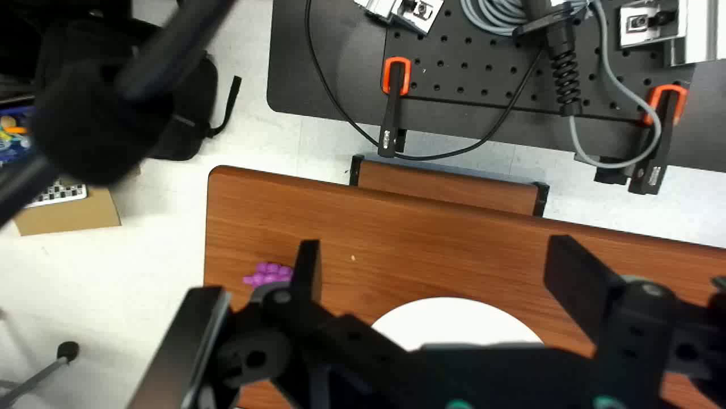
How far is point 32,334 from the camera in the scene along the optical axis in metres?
1.57

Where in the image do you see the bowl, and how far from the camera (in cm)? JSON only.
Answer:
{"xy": [453, 321], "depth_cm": 46.1}

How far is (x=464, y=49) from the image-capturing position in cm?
42.5

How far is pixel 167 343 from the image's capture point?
94mm

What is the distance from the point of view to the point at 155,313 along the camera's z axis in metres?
1.43

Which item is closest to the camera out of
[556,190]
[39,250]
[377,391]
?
[377,391]

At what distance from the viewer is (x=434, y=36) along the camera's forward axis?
16.88 inches

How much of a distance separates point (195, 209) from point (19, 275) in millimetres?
802

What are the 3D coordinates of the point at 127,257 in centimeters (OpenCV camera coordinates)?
(-79.7, 17.2, 140.0)

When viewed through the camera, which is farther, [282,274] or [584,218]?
[584,218]

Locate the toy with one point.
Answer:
(266, 274)

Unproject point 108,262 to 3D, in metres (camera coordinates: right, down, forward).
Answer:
(-0.873, 0.192, 1.422)

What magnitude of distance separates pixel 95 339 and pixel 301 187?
1.46 meters

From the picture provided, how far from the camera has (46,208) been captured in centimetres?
125.5

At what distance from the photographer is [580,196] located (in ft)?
3.55

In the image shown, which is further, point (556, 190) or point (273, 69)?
point (556, 190)

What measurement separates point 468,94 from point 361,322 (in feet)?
1.26

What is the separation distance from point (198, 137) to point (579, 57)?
3.370 feet

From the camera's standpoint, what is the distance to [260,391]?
0.56 meters
